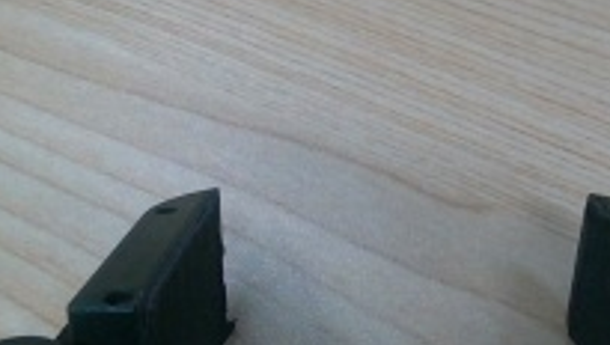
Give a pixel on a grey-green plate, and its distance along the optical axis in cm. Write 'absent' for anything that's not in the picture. absent
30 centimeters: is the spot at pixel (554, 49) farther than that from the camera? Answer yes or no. No.
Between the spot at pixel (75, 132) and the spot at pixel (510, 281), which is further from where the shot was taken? The spot at pixel (75, 132).
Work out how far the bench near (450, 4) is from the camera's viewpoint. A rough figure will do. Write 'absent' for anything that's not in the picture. About 15 centimeters.
